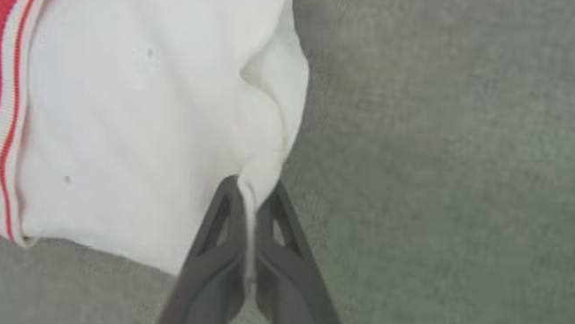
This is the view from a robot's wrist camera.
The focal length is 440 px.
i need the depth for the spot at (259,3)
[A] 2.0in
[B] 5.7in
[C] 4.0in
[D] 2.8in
[B] 5.7in
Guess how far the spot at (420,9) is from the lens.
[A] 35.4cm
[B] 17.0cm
[B] 17.0cm
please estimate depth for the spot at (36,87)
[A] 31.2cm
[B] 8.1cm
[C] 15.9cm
[C] 15.9cm
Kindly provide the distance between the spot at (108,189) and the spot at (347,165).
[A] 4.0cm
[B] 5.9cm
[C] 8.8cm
[C] 8.8cm
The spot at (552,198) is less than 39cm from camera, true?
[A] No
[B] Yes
[B] Yes
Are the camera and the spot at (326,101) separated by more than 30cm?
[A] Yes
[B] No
[B] No
